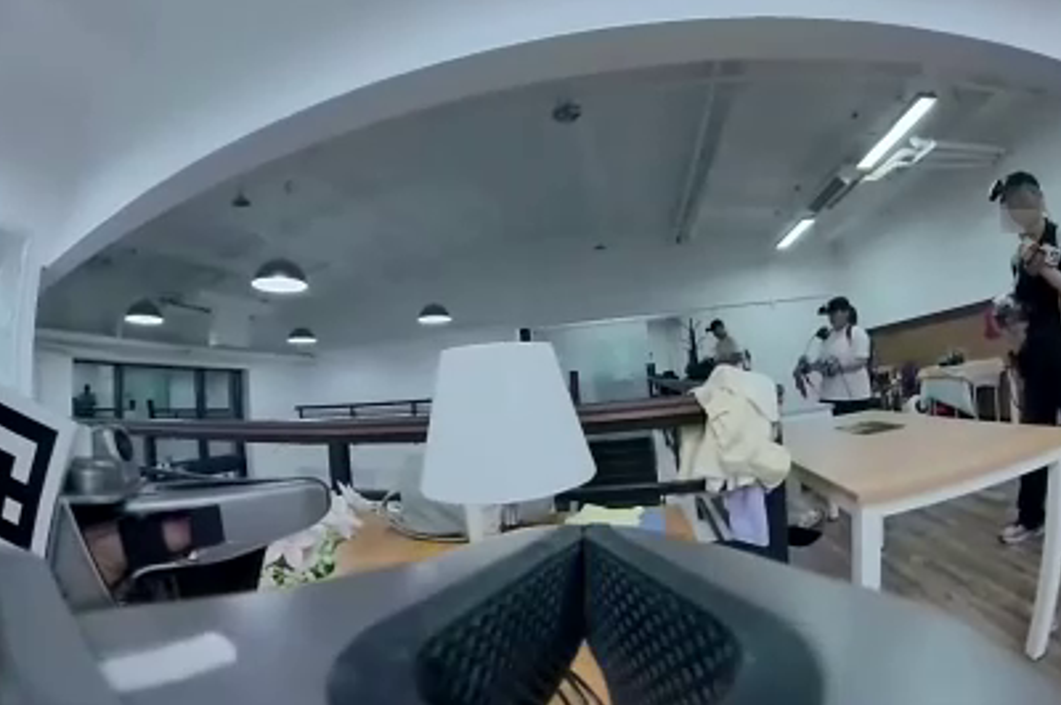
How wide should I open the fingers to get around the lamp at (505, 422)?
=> 17.1 cm
